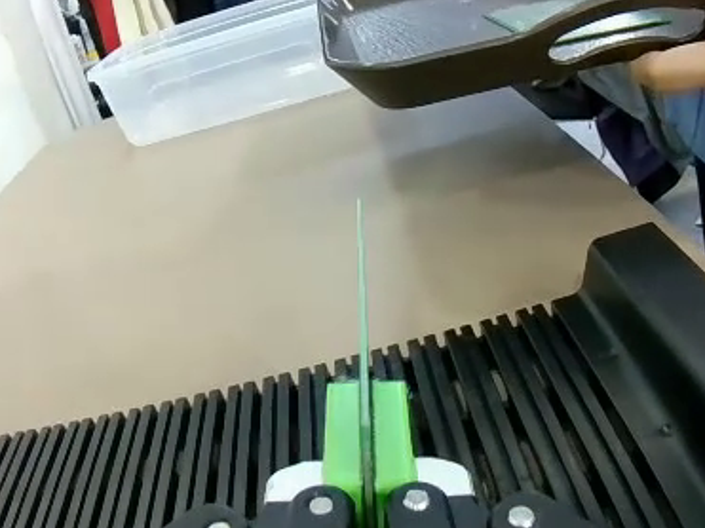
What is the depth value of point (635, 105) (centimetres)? 178.8
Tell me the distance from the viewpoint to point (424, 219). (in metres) 0.424
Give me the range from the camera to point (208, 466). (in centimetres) 24.7
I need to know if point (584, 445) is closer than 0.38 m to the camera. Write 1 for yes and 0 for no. 1
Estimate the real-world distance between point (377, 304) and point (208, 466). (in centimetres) 13.5
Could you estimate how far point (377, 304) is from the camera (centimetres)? 35.1
